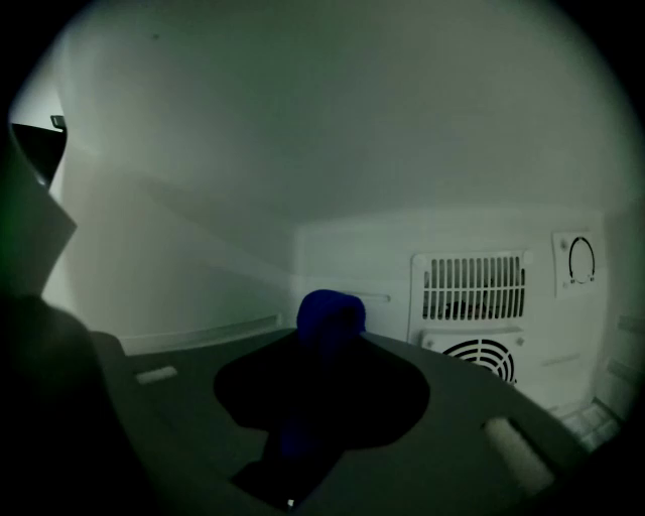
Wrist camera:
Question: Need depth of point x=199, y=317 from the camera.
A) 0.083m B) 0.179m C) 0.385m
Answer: A

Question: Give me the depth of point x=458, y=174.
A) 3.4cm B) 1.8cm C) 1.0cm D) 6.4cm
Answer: D

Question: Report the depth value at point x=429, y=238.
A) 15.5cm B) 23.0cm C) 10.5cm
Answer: C

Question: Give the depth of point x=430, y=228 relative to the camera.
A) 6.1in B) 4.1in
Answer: B

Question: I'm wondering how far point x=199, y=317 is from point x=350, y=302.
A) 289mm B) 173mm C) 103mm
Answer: C

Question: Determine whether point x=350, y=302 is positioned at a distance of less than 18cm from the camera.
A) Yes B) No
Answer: A

